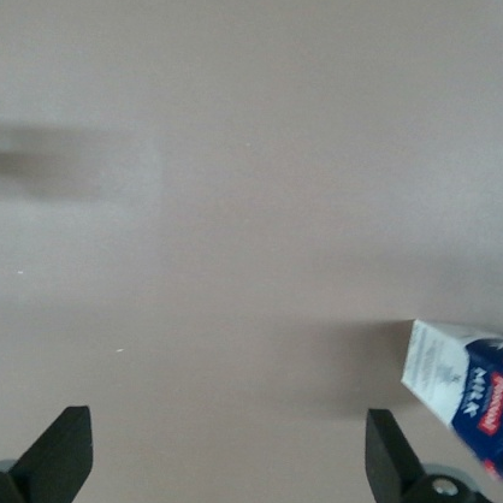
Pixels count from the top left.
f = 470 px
<question>Is the milk at 501,400 further left than the gripper is?</question>
<answer>No</answer>
<question>Tell me the along-axis distance from the gripper's tips to the milk at 501,400. Tell me briefly.</question>
<answer>About 17.6 cm, forward only.</answer>
